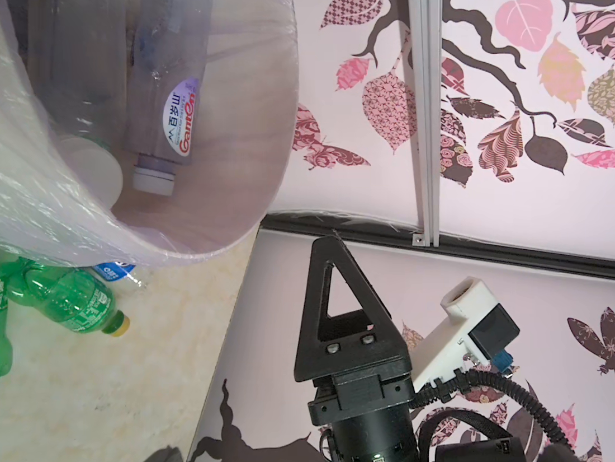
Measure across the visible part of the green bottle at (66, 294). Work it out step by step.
Real span ≈ 14.7 cm
Opposite edges: (18, 270), (128, 326)
Apparent span = √((128 − 18)² + (326 − 270)²) = 123 px
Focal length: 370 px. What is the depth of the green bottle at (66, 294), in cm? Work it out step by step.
Depth = focal length × real span / apparent span = 370 × 14.7 / 123 = 44.2 cm
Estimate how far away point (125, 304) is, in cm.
56.4
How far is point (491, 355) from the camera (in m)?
0.248
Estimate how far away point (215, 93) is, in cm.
38.0
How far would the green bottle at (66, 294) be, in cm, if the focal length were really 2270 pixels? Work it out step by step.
Depth = focal length × real span / apparent span = 2270 × 14.7 / 123 = 271.3 cm
